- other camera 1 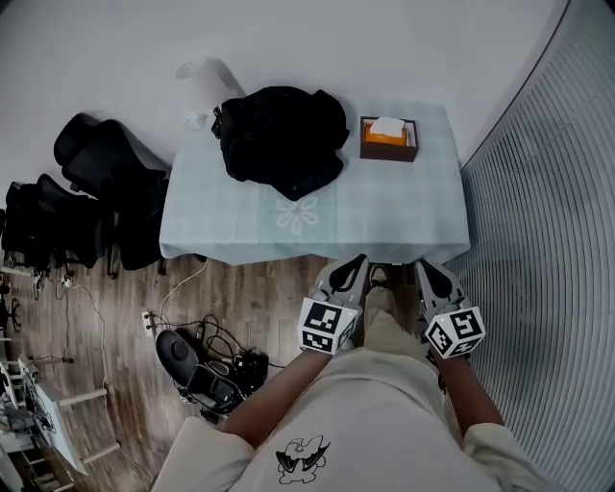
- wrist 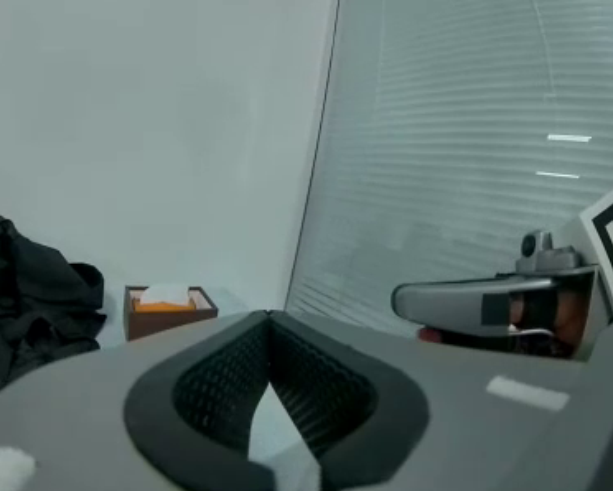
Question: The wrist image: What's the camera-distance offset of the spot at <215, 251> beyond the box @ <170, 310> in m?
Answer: 0.360 m

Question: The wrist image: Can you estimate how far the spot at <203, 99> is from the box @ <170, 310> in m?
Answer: 0.638 m

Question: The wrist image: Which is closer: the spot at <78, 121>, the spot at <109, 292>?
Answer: the spot at <78, 121>

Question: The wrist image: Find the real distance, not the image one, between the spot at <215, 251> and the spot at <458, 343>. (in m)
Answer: 0.814 m

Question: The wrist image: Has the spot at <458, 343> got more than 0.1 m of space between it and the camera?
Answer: yes

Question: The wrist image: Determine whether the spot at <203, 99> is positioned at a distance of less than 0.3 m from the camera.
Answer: no

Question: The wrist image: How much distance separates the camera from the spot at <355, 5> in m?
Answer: 0.548 m

